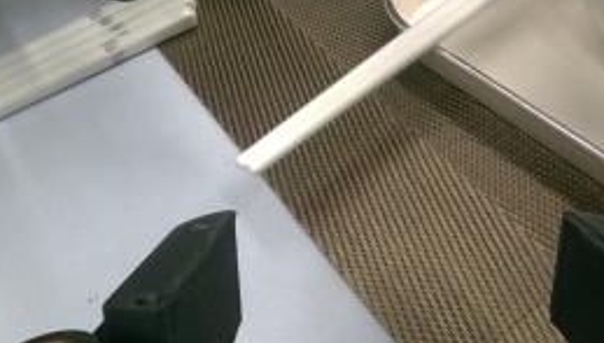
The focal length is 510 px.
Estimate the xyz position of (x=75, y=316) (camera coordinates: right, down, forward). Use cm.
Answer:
(-6.5, 4.2, 15.0)

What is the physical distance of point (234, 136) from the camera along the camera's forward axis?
0.18m

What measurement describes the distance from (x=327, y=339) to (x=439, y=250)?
1.61 inches

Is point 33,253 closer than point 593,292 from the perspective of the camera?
No

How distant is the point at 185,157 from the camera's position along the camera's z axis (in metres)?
0.18

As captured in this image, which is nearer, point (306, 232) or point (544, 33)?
point (306, 232)

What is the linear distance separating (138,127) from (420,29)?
0.10 metres

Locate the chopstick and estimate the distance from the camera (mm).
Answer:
(388, 57), 154 mm

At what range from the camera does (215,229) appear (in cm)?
8.7

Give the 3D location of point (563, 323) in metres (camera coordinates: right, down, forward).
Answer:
(0.048, 0.028, 0.086)

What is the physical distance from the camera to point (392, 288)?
0.14 meters

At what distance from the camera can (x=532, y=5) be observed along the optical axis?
0.19 meters

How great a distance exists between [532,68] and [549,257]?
0.238 feet

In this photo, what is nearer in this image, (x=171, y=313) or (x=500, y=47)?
(x=171, y=313)

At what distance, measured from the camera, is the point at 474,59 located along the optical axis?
0.18m

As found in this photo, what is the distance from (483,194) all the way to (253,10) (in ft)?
0.41

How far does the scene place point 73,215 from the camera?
0.563 feet

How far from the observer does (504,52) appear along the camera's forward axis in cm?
18.1
